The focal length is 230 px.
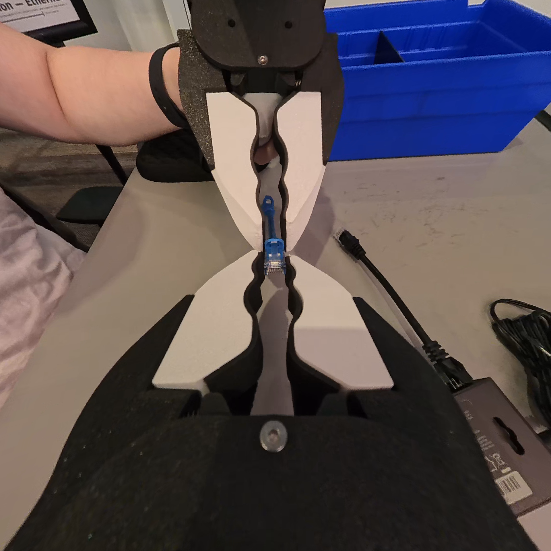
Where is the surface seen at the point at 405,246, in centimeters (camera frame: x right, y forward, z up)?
(13.0, 23.1, 2.9)

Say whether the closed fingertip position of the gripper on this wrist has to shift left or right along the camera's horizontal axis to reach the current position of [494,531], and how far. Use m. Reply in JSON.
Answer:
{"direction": "right", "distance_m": 0.039}

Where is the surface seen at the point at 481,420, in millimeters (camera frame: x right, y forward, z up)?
(114, 128, -80)

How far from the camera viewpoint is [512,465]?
11.7 cm

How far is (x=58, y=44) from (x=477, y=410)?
39.33 inches

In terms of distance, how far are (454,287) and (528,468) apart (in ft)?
0.420

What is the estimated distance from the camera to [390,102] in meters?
0.243

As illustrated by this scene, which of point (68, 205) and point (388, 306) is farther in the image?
point (68, 205)

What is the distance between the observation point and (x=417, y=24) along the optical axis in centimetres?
33.3

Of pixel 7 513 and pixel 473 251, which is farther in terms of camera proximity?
pixel 473 251

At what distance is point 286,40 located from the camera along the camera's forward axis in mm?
126

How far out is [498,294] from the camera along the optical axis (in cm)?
19.9

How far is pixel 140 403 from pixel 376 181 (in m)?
0.312

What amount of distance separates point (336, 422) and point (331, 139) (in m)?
0.143

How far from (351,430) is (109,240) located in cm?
30.0

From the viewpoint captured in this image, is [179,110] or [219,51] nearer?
[219,51]

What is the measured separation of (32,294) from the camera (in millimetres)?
250

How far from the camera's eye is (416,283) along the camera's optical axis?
20.9 cm

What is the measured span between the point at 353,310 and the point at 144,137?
1.126ft

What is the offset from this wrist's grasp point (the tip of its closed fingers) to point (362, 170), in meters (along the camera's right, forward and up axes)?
(0.111, 0.154, 0.125)

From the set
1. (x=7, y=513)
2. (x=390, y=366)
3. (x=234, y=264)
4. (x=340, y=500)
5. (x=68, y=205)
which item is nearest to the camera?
(x=340, y=500)

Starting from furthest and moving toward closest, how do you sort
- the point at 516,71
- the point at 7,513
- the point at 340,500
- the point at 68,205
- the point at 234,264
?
the point at 68,205 > the point at 516,71 > the point at 7,513 > the point at 234,264 > the point at 340,500

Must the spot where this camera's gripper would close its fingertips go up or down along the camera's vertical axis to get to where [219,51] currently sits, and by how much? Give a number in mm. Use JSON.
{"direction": "up", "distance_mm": 108}

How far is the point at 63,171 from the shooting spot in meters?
1.594

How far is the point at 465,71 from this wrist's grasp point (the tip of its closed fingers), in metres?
0.265

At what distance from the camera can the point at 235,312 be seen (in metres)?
0.085

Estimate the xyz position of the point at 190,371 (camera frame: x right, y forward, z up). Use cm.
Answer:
(-2.4, 6.5, -2.7)
